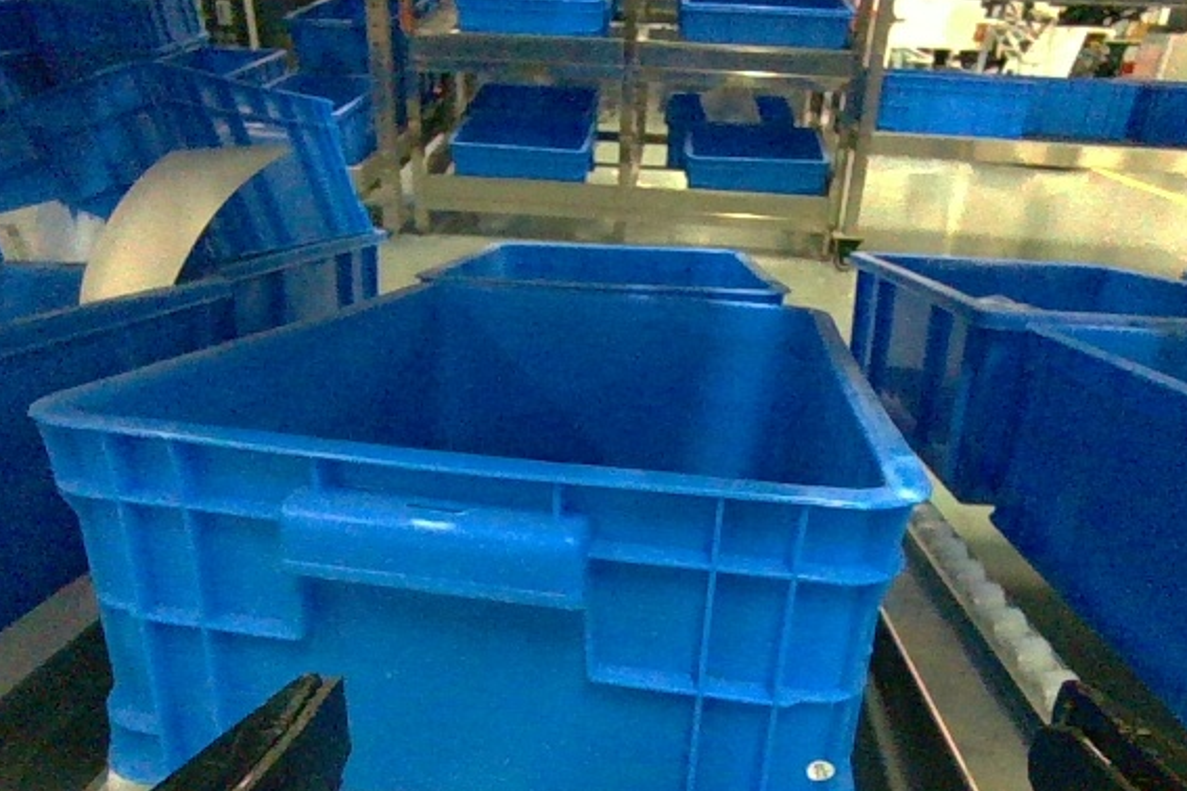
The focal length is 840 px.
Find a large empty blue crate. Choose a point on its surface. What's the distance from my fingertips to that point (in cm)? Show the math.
Where the fingertips would meet: at (698, 680), depth ≈ 10.0 cm
Large empty blue crate: at (482, 660), depth ≈ 31.6 cm
Forward = object depth - fingertip depth = 31.6 - 10.0 = 21.6 cm
Right of the fingertips ≈ -6.2 cm
Down from the fingertips ≈ 4.1 cm
Distance = √(forward² + right² + down²) = √(21.6² + (-6.2)² + 4.1²) = 22.8 cm
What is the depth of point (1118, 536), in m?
0.52
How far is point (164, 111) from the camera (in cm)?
71.2
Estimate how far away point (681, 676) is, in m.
0.31
